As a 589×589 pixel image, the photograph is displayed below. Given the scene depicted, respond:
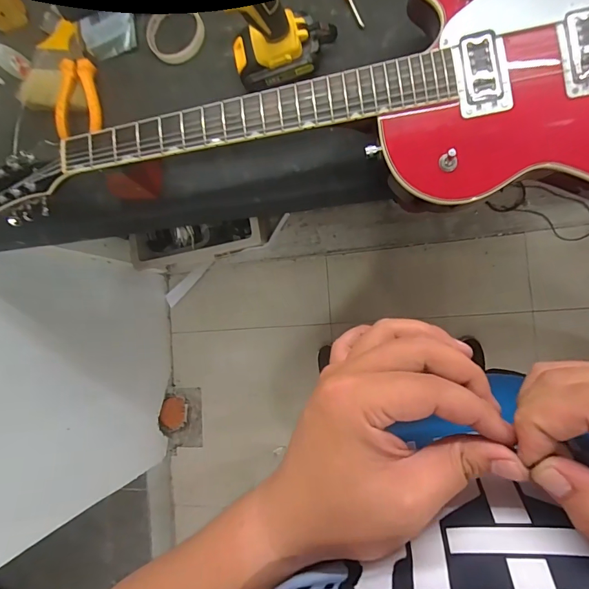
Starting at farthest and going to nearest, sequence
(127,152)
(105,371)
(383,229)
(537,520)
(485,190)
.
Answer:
(383,229) > (105,371) > (127,152) > (485,190) > (537,520)

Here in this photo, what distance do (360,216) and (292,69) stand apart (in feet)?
2.457

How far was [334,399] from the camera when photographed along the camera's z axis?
0.170 m

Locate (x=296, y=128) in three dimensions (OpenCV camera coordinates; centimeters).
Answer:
(0.2, -18.2, 41.9)

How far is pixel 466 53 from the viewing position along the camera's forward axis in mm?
389

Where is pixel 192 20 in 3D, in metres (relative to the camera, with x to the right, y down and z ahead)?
(-0.151, -0.403, 0.560)

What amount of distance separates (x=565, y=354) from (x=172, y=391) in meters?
1.273

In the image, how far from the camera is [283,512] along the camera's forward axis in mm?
181

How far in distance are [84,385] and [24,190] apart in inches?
26.44

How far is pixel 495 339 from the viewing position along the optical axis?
118.9cm

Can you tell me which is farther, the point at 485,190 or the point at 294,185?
the point at 294,185

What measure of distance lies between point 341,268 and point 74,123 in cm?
86.1

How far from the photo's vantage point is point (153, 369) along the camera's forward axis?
4.236ft

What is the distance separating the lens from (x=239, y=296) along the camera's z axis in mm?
1330

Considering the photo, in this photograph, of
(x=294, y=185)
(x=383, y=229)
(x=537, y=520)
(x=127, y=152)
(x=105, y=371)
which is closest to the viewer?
(x=537, y=520)

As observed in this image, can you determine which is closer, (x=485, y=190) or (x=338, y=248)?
(x=485, y=190)

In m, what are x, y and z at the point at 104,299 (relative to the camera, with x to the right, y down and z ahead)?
(-0.567, 0.016, 1.138)

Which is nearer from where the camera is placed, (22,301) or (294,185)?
(294,185)

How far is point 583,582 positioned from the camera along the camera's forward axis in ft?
0.496

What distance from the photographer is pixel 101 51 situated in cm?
57.7

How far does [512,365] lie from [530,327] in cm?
12.8

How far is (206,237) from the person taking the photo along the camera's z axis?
1171 mm

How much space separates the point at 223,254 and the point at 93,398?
1.764 feet
